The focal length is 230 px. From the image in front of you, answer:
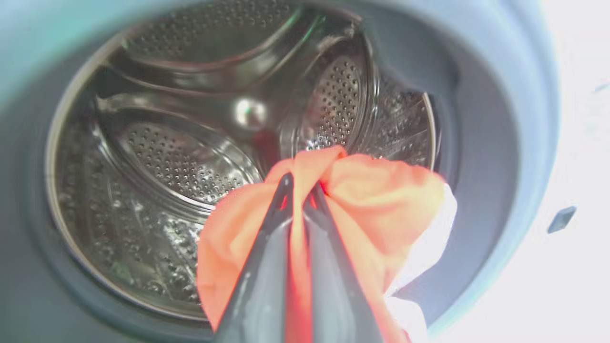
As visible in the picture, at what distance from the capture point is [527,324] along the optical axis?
221mm

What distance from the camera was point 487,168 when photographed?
0.172 metres

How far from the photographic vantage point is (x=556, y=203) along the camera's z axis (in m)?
0.160

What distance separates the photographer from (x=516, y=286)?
206 millimetres

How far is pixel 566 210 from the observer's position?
16.3 cm

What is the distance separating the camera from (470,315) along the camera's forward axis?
214mm

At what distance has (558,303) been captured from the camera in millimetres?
206
